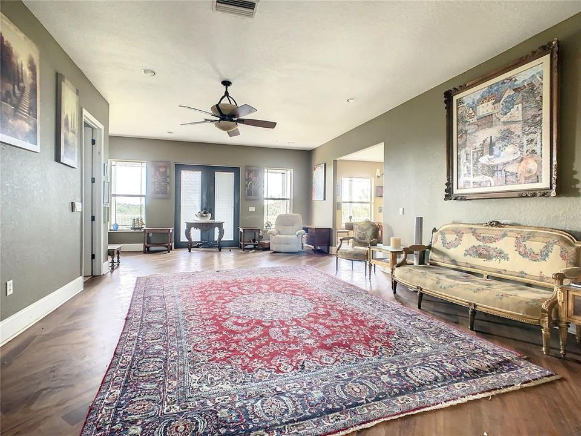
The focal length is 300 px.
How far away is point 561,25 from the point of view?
2.84 meters

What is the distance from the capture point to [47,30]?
119 inches

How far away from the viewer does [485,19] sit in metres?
2.81

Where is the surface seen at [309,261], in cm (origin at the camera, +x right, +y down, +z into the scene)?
(40, 93, 632)

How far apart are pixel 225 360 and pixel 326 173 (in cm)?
644

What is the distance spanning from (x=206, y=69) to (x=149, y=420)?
3794 mm

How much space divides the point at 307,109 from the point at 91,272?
4.52 metres

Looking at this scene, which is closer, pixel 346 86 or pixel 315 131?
pixel 346 86

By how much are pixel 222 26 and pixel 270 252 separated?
5.35 meters

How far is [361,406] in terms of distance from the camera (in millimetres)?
1598

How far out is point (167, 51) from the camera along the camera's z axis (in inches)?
135

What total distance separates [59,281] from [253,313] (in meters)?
2.24

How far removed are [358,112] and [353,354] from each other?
4.55 m

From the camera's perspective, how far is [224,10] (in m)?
2.65

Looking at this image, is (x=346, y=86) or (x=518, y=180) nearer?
(x=518, y=180)

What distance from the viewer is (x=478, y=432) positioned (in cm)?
144

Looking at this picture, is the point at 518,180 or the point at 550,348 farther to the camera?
the point at 518,180

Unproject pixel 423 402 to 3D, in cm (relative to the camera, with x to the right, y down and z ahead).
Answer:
(73, 101, 164)

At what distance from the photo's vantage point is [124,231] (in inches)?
301

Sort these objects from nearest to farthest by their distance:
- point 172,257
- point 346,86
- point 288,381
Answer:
point 288,381 < point 346,86 < point 172,257

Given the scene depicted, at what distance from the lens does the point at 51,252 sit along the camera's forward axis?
315 cm

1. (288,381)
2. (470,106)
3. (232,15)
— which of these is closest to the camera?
(288,381)

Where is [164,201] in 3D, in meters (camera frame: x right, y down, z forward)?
(-3.40, -0.43, 8.05)
